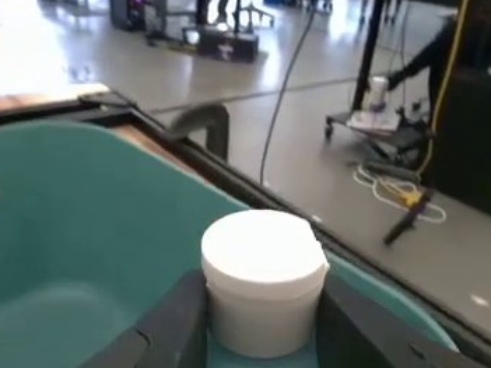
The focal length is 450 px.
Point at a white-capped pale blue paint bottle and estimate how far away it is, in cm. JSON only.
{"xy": [260, 274], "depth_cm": 8.9}
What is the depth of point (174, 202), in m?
0.245
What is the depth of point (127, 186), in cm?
26.5
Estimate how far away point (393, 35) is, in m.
3.217
